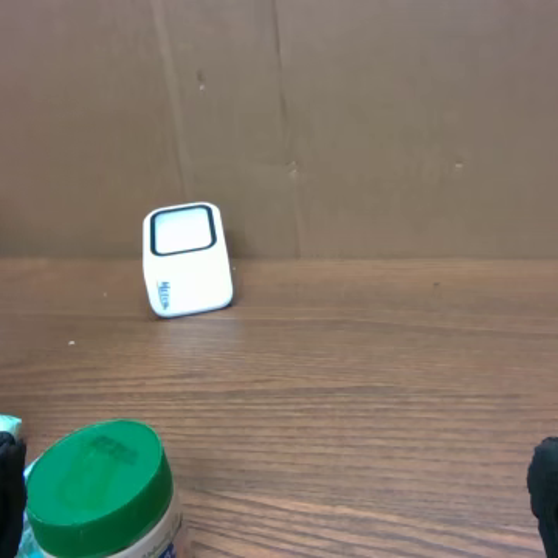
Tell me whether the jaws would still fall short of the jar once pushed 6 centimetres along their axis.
yes

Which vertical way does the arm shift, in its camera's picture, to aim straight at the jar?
down

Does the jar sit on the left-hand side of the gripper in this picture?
yes

